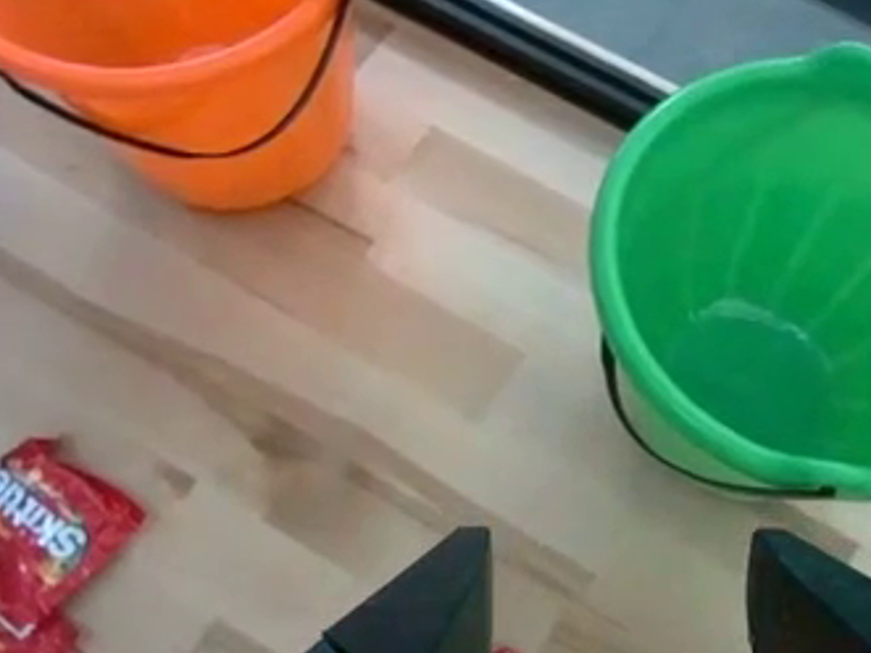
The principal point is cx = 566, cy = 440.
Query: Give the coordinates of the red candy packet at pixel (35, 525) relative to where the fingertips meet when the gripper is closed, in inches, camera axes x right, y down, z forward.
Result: (-9.2, 0.9, 10.0)
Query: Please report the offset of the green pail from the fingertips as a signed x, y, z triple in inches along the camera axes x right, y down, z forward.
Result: (4.6, -3.6, 11.4)
